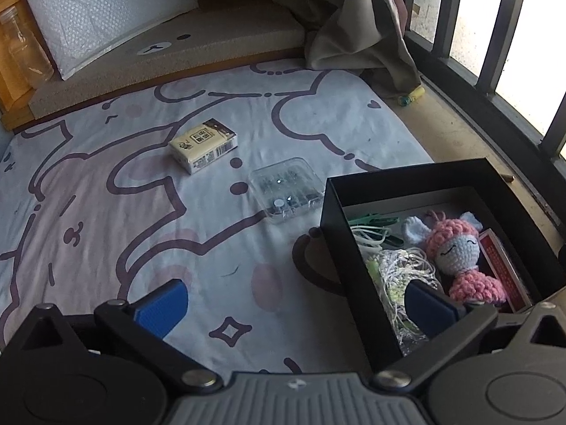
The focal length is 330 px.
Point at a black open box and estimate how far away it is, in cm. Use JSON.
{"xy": [403, 180], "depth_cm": 31.9}
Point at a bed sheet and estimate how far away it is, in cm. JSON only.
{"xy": [98, 219], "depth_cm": 34.8}
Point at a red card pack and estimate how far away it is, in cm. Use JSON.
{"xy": [504, 263], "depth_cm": 26.0}
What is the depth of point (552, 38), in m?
0.293
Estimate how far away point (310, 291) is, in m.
0.294
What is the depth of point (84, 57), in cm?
50.3
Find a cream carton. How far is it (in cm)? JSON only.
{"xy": [203, 145], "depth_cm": 39.0}
